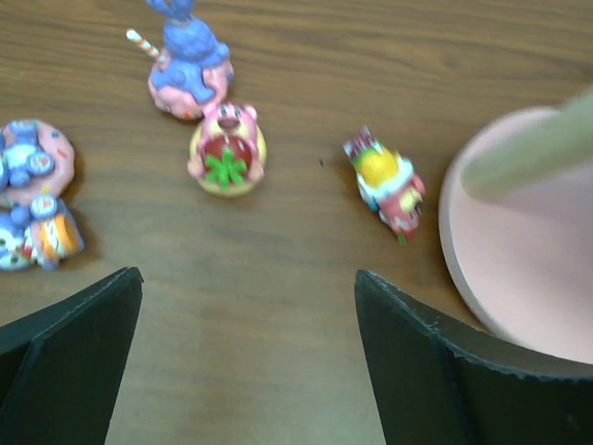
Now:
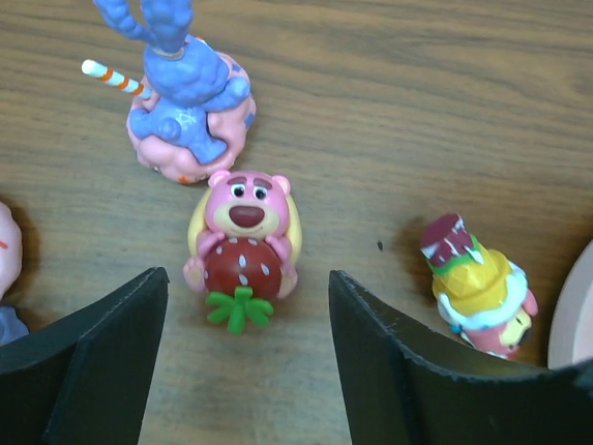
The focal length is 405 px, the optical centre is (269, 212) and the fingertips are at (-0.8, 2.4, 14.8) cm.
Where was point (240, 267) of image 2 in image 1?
[226, 143]
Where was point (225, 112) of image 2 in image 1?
[213, 68]
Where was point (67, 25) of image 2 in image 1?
[107, 27]
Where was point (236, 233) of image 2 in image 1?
[222, 131]
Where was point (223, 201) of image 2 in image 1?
[213, 119]
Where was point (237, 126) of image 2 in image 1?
[221, 79]
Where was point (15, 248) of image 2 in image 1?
[71, 160]
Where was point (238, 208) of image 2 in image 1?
[223, 120]
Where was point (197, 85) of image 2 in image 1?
[197, 44]
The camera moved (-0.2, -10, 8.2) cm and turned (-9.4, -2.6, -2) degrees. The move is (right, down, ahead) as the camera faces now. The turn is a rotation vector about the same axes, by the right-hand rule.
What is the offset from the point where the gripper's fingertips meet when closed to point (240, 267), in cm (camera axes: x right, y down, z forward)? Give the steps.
Same point in image 1: (226, 143)
Lens distortion: small
Without the rotation = (226, 143) rotated by (9.4, 2.6, 2) degrees = (247, 71)
Parallax in y = 71 - 267 = -196 px
Pixels from centre = 71 - 212 = -141 px
Depth = (focal length · move down - pixels from centre · move ahead) / parallax = (405 · (-10) - (-141) · 8.2) / (-196) = (-4050 - (-1156.2)) / (-196) = -2893.8 / (-196) = 14.8 cm
Right of the camera = (x - centre x) · depth / focal length = (240 - 269) · 14.8 / 405 = -1.1 cm
Down from the camera = (y - centre y) · depth / focal length = (267 - 212) · 14.8 / 405 = 2.0 cm
Offset = (right, down, depth) - fingertips = (-1.1, 2.0, 14.8) - (-0.8, 2.4, 14.8) = (-0.3, -0.4, 0.0) cm
Between the fingers? yes
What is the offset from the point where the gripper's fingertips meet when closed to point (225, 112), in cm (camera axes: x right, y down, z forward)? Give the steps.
Same point in image 1: (213, 68)
Lens distortion: small
Without the rotation = (213, 68) rotated by (9.4, 2.6, 2) degrees = (235, -13)
Parallax in y = -13 - 112 = -125 px
Pixels from centre = -13 - 212 = -225 px
Depth = (focal length · move down - pixels from centre · move ahead) / parallax = (405 · (-10) - (-225) · 8.2) / (-125) = (-4050 - (-1845)) / (-125) = -2205 / (-125) = 17.6 cm
Right of the camera = (x - centre x) · depth / focal length = (225 - 269) · 17.6 / 405 = -1.9 cm
Down from the camera = (y - centre y) · depth / focal length = (112 - 212) · 17.6 / 405 = -4.3 cm
Offset = (right, down, depth) - fingertips = (-1.9, -4.3, 17.6) - (-0.8, 2.4, 14.8) = (-1.1, -6.7, 2.8) cm
Between the fingers? no
